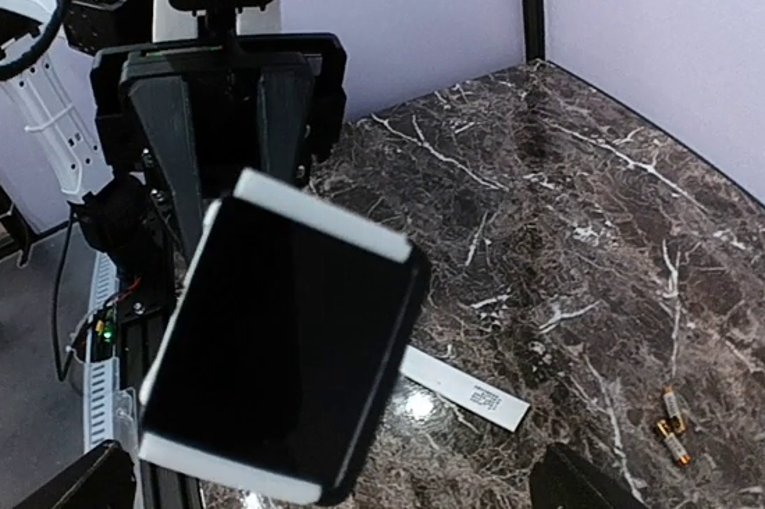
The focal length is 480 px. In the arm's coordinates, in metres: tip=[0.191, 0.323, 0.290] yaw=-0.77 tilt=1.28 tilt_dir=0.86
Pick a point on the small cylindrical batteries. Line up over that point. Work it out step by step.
Small cylindrical batteries: at (675, 444)
Where the gripper would land: below the image
Gap right in the image ~ 0.224 m
Gap up in the image ~ 0.067 m
Image right, in the arm's axes = (cos(yaw), sin(yaw)) = (cos(-0.77), sin(-0.77)) = (0.718, -0.696)
Image up, in the arm's axes = (-sin(yaw), cos(yaw)) = (0.696, 0.718)
Move = gap right * image right + gap up * image up = 0.224 * (0.718, -0.696) + 0.067 * (0.696, 0.718) = (0.207, -0.108) m
Target = tip + move = (0.191, 0.323) + (0.207, -0.108) = (0.398, 0.215) m
Length of the move = sqrt(0.207**2 + (-0.108)**2) = 0.233 m
Lined up already (within 0.02 m)? 0.233 >= 0.02, so no
